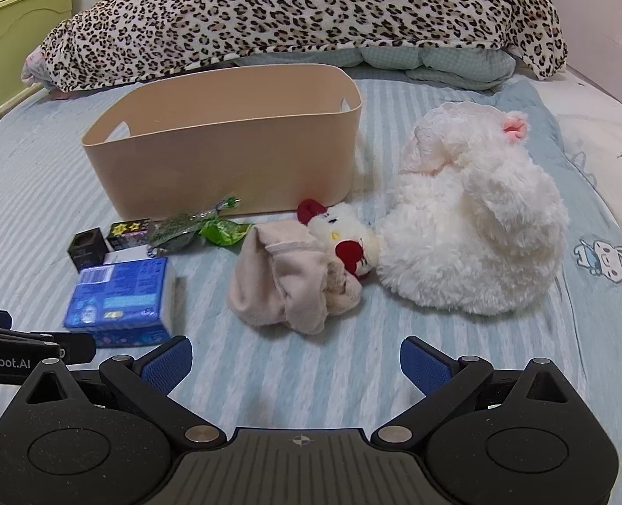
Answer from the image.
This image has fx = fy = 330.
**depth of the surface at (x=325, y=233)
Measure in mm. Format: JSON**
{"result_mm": 266}

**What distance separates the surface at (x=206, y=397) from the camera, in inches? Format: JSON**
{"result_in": 8}

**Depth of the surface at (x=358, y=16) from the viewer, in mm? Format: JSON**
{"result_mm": 550}

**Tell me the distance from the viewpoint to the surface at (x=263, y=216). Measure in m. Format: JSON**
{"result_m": 0.34}

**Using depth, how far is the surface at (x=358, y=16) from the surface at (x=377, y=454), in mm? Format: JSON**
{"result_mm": 735}

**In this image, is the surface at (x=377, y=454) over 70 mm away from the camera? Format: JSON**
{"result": false}

